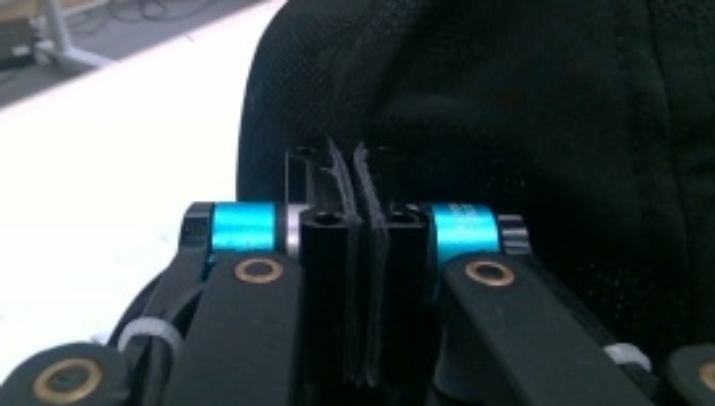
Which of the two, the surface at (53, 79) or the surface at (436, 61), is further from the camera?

The surface at (53, 79) is the more distant one.

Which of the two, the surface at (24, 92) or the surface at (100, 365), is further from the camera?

The surface at (24, 92) is the more distant one.

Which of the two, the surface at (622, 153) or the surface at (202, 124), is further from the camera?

The surface at (202, 124) is the more distant one.

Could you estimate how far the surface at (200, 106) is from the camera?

It's roughly 45.4 centimetres from the lens.

